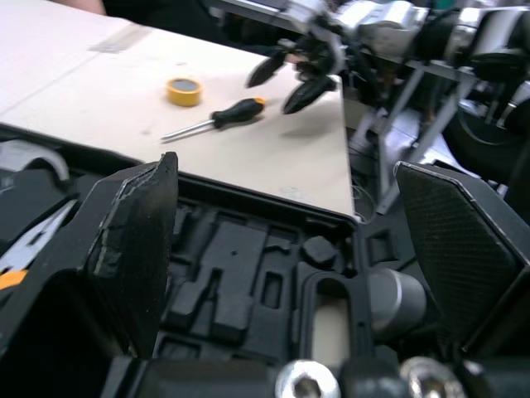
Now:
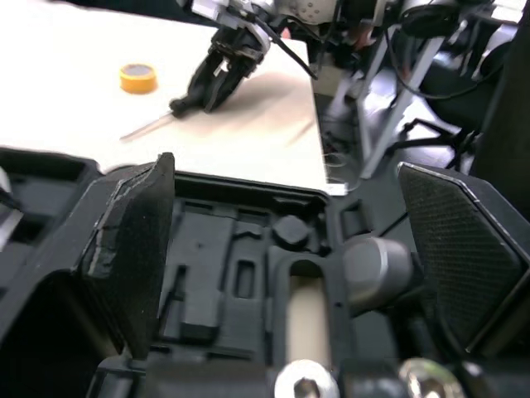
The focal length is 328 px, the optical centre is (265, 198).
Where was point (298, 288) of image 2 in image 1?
[322, 306]
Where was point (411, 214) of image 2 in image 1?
on the gripper
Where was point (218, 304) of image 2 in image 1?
[248, 309]
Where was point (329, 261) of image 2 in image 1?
[354, 283]
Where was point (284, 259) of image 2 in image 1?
[312, 275]
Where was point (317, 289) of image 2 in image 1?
[340, 310]
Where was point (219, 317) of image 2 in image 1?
[248, 322]
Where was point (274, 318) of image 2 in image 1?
[299, 330]
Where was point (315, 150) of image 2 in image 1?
[343, 178]
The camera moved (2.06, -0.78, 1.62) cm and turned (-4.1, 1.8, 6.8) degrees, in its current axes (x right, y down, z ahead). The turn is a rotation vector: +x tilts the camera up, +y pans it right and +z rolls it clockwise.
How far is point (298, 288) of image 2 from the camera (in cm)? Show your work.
Same point in image 1: (322, 306)
Lens distortion: small
With the camera's turn undone = (322, 306) rotated by (4.1, -1.8, -6.8) degrees = (321, 273)
Disparity in x = 321 - 298 = 23 px
Pixels from centre = 321 - 265 = 56 px
Depth = (focal length * move right - pixels from centre * move ahead) / disparity = (328 * 2.06 - 56 * 1.62) / 23 = (675.68 - 90.72) / 23 = 584.96 / 23 = 25.4 cm
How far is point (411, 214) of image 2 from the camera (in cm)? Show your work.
Same point in image 1: it moves with the camera, so can't triangulate
Estimated depth ~ 9.4 cm
